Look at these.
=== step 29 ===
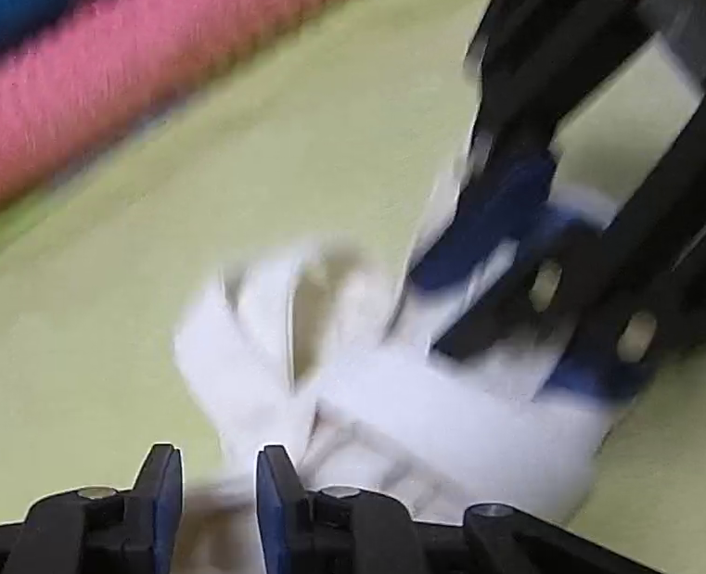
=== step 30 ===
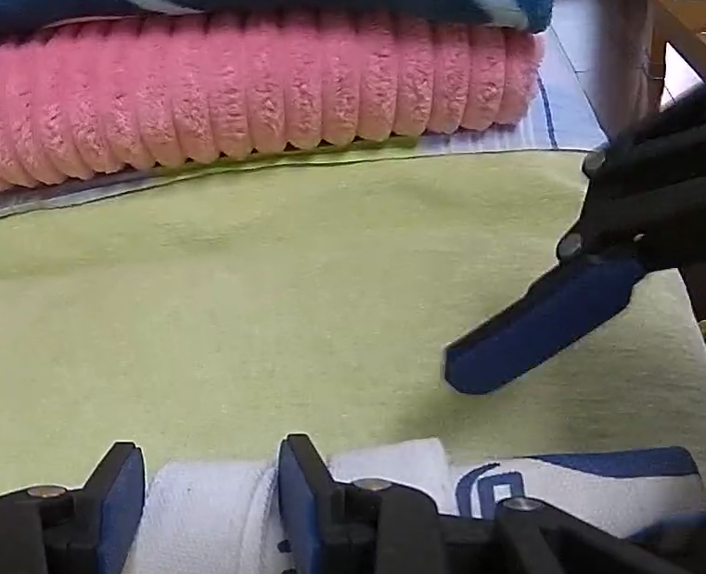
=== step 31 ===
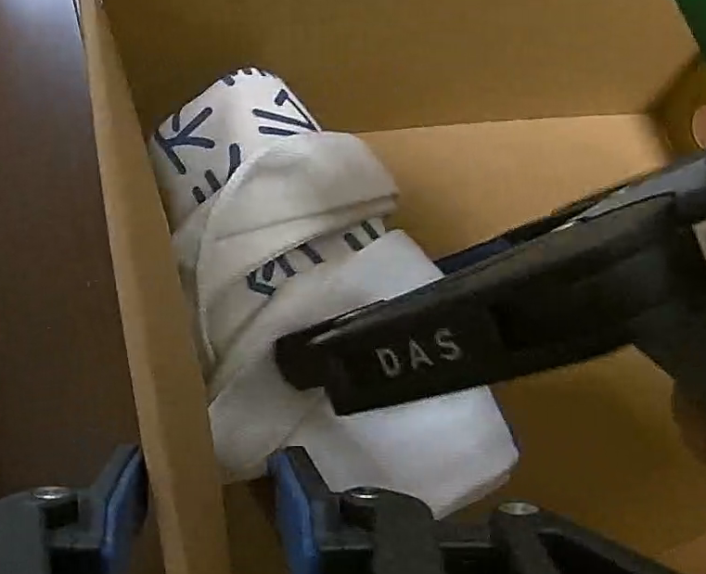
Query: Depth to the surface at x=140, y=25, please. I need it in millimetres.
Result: 218 millimeters.
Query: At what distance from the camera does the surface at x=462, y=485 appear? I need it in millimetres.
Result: 208 millimeters.
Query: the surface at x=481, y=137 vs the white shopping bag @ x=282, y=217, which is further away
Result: The surface at x=481, y=137.
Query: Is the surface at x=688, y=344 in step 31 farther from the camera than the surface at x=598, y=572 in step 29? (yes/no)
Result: Yes.
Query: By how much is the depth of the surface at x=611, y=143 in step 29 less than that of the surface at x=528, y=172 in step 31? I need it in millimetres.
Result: 69 millimeters.
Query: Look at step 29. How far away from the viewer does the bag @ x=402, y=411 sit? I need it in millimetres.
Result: 161 millimeters.
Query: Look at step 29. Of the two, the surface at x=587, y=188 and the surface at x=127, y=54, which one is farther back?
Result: The surface at x=127, y=54.
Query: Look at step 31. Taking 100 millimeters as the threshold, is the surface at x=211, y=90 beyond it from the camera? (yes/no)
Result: Yes.
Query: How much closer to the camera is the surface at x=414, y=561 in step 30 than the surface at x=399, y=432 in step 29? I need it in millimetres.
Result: 72 millimeters.
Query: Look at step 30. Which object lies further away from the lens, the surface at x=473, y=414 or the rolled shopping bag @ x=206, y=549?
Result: The surface at x=473, y=414.
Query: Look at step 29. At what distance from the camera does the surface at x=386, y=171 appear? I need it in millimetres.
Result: 312 millimeters.
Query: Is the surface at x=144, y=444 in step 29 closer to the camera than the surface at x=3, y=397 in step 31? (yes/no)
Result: Yes.
